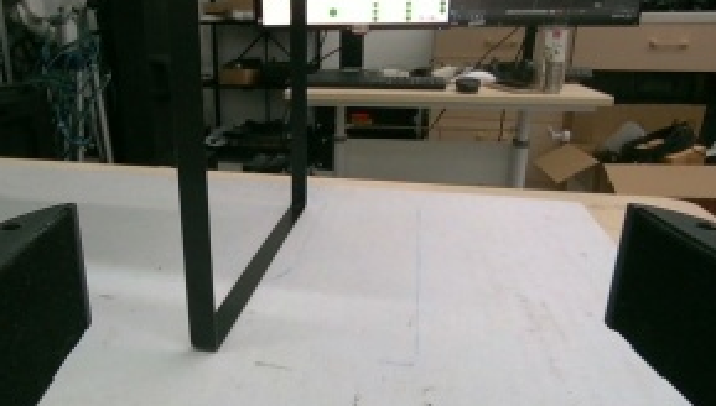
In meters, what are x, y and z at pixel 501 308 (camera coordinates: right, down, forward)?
(0.073, 0.054, 0.288)

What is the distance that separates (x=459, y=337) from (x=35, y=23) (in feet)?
9.212

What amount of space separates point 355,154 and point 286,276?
149.8 centimetres

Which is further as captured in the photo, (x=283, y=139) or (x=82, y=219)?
(x=283, y=139)

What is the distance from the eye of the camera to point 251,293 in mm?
287

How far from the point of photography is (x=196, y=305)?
224 millimetres

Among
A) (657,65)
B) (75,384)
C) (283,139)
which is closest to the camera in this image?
(75,384)

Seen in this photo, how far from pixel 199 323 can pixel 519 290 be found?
175 millimetres

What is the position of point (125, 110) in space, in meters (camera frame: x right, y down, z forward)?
(-1.096, -0.438, 2.415)

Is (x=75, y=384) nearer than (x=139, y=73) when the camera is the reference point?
Yes

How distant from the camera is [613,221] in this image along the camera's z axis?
1.421 feet

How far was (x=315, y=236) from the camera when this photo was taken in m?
0.369

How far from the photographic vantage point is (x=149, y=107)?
2.416 m

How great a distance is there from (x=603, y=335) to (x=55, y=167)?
49.4 centimetres

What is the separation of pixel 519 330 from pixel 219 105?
3394 mm

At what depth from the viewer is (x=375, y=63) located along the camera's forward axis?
310.7 cm

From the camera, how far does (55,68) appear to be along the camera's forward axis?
2.213 meters

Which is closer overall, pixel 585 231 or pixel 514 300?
pixel 514 300

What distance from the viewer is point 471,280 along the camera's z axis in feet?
1.042

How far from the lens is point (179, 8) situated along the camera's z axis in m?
0.187

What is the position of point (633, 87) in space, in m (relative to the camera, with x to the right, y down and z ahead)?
(1.138, -0.483, 2.366)

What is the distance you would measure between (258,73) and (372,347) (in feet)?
9.876

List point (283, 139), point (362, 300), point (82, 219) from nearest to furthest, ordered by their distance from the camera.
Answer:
point (362, 300) → point (82, 219) → point (283, 139)
